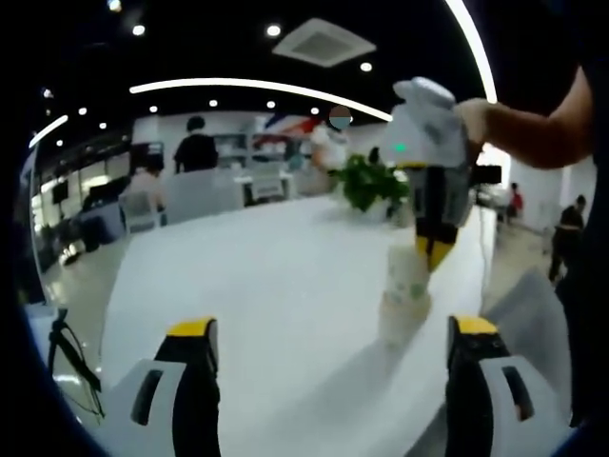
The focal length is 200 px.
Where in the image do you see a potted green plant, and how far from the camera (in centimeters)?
(371,183), 79.0 centimeters

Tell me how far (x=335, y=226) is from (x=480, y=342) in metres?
0.81

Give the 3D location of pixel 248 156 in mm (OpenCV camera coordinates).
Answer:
(-1984, -2016, 4744)

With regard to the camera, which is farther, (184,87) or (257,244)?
(184,87)

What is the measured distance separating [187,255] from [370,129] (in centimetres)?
643.2

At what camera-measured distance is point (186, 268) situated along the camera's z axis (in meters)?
0.49

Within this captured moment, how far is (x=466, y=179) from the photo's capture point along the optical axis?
0.516ft

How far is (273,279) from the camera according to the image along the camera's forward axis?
1.569 feet

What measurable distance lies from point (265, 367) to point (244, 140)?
545.1cm

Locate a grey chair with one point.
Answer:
(528,314)

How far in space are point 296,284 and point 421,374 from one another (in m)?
0.33

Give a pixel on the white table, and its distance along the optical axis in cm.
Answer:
[266, 286], 45.0 cm

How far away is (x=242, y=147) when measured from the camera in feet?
15.05

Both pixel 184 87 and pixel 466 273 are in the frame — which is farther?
pixel 184 87

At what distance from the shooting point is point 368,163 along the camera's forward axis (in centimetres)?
86.7

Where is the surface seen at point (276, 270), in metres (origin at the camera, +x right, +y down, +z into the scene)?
(-0.128, 0.097, 0.517)

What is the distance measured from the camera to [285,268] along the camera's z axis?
1.726 ft

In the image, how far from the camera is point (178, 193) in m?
0.88

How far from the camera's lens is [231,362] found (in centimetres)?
24.6

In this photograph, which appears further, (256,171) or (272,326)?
(256,171)
